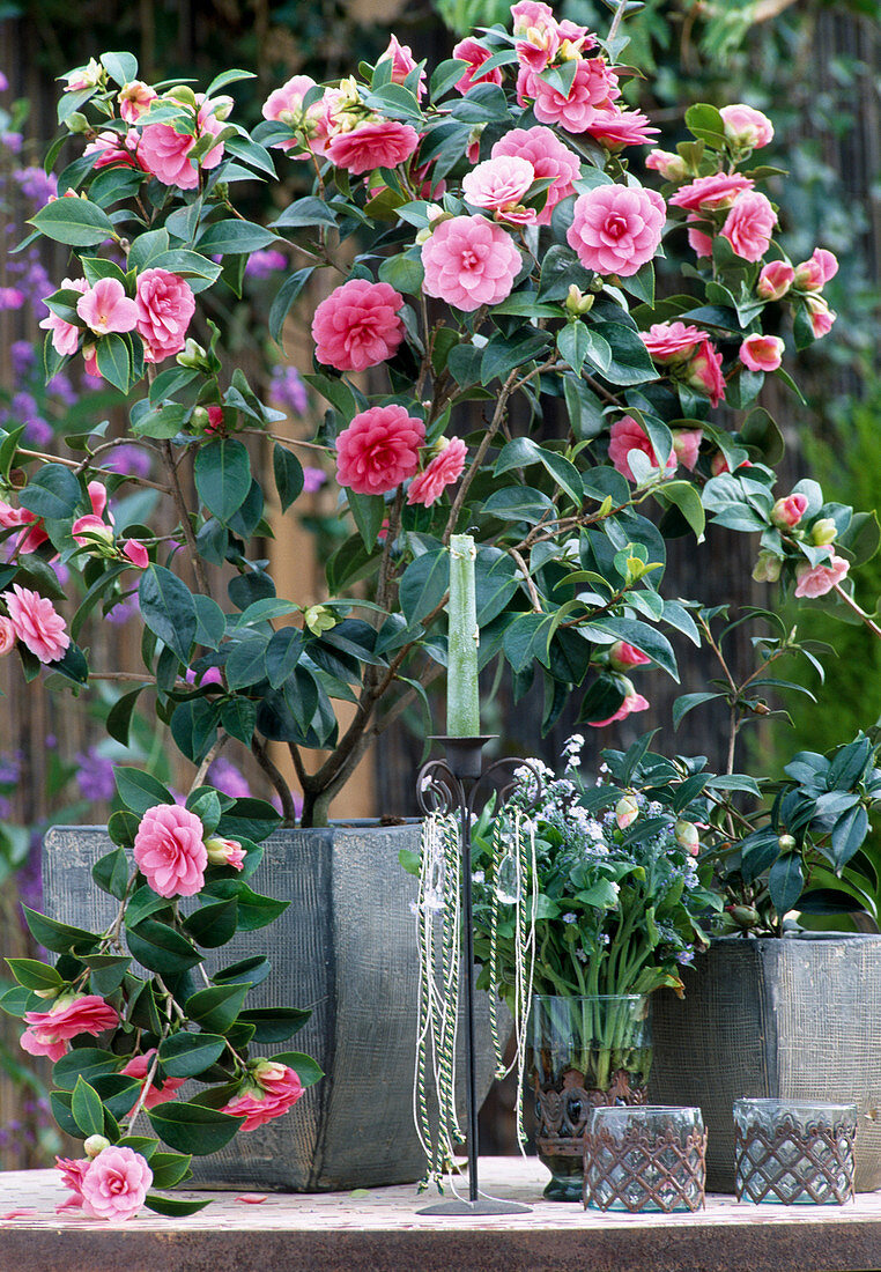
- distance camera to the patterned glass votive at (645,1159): 1.53 meters.
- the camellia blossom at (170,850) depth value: 1.56 meters.
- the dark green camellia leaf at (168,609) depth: 1.69 meters.
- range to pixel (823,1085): 1.66 meters.
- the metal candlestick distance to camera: 1.62 meters.
